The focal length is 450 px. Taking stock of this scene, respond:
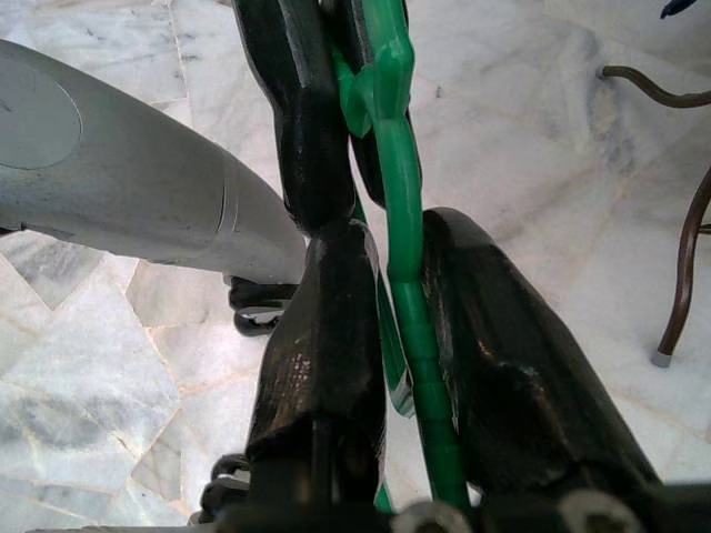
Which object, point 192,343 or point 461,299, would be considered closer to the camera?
point 461,299

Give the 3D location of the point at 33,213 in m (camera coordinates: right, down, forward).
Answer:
(-0.147, -0.022, 0.203)

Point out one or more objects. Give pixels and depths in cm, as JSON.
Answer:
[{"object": "green rod", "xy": [403, 255], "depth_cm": 7.7}]

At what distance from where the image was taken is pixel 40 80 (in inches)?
7.64

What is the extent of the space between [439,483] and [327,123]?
0.075m

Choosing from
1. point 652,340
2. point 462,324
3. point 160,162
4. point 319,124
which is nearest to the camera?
point 462,324

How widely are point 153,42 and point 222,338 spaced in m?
0.732

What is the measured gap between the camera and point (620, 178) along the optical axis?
0.797 metres

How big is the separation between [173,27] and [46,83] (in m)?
1.017

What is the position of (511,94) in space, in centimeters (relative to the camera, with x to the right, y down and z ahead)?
(29.1, -31.6, 84.1)

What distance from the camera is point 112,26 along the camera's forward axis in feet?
3.492

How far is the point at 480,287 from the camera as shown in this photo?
65mm

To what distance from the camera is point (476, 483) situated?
0.064 m

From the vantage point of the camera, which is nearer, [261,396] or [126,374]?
[261,396]

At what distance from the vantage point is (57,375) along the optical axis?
0.797m

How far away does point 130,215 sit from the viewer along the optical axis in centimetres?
22.5

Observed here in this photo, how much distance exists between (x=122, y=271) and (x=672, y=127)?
3.453 ft

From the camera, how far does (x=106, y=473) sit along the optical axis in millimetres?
745
